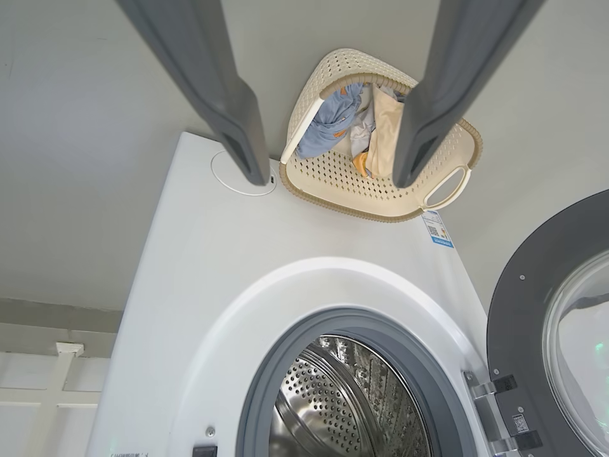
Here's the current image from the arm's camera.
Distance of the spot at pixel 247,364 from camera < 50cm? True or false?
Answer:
True
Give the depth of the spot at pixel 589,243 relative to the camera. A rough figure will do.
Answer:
About 38cm
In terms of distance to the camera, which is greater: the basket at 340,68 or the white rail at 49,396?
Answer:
The white rail
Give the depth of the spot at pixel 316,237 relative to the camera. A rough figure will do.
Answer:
About 50cm
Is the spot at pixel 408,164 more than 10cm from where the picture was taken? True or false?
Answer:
False
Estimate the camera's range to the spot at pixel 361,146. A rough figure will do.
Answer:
About 52cm
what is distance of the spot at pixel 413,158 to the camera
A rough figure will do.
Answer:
About 8cm
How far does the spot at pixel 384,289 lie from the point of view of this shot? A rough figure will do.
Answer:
About 51cm
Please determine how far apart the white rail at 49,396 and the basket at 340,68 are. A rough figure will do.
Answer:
About 110cm
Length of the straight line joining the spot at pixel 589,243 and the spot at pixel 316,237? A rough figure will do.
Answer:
About 39cm
